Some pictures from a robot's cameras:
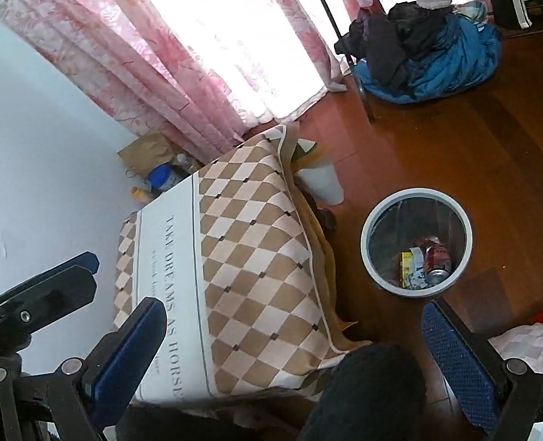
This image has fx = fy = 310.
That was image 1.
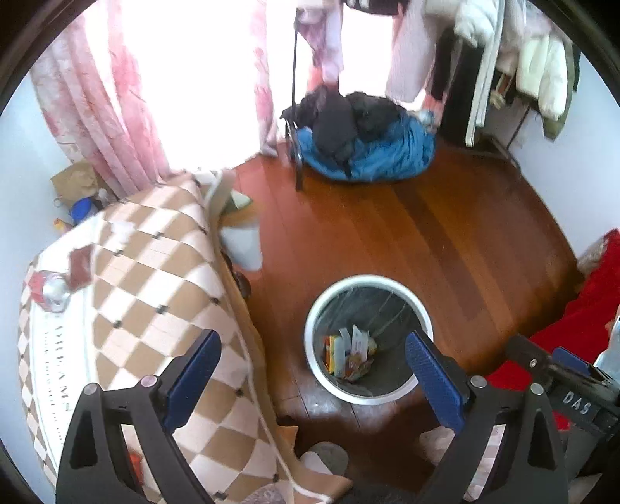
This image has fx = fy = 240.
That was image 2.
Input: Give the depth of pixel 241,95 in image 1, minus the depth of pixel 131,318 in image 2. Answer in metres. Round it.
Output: 1.06 m
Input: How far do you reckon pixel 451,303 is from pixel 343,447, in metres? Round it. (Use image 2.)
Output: 0.59 m
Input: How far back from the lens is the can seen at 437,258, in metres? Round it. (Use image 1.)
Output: 0.69 m
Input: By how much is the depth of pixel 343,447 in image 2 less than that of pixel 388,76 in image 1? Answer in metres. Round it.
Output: 0.41 m
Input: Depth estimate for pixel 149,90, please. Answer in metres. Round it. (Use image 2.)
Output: 0.53 m
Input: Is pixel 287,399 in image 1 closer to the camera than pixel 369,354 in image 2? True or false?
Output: false
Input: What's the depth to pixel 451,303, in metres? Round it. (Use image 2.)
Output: 0.73 m
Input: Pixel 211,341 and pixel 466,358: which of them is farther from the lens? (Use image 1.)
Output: pixel 211,341
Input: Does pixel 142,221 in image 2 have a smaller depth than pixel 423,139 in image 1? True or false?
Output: true
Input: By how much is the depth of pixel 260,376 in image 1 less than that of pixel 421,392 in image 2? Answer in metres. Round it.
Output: 0.11 m
